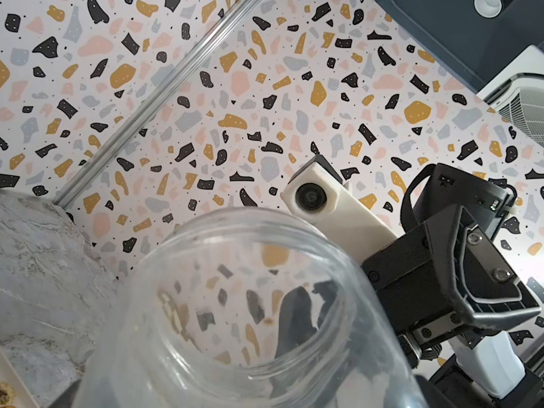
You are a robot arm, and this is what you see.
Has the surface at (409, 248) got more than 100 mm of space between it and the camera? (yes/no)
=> Yes.
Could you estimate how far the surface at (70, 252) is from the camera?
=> 675 mm.
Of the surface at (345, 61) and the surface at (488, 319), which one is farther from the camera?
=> The surface at (345, 61).
